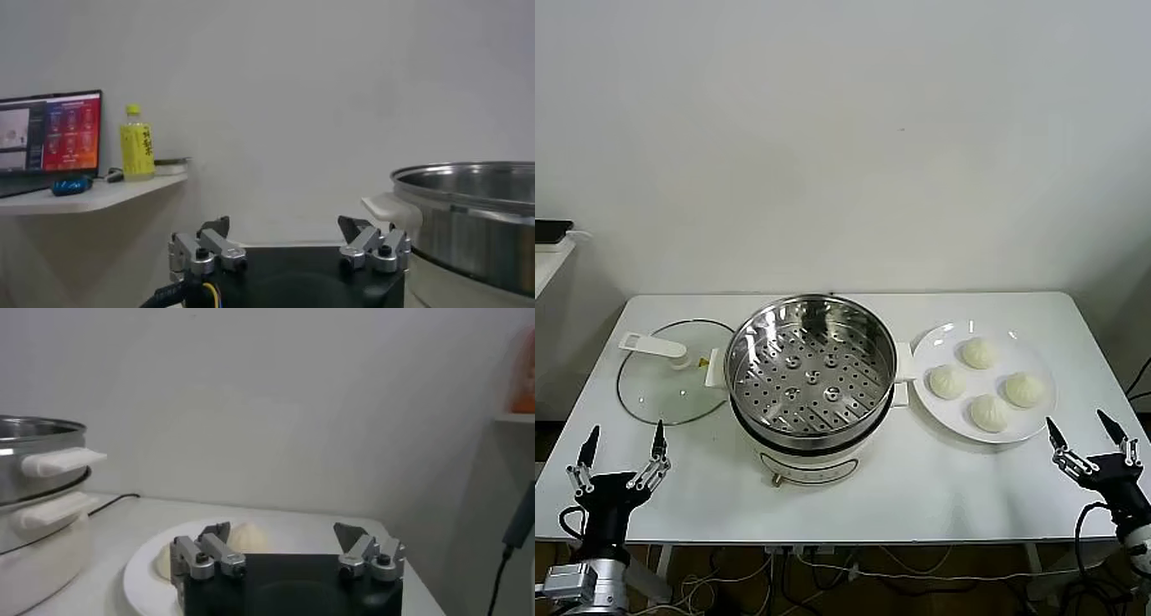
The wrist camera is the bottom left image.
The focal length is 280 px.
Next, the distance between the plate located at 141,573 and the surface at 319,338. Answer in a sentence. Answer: The estimated distance from the surface at 319,338 to the plate located at 141,573 is 58.6cm.
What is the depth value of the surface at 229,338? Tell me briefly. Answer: The depth at the surface at 229,338 is 65.2cm.
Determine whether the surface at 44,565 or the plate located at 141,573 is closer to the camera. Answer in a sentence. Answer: Between the surface at 44,565 and the plate located at 141,573, the one more in the foreground is the surface at 44,565.
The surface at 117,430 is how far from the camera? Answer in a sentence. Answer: Seen from the camera, the surface at 117,430 lies at a depth of 72.1cm.
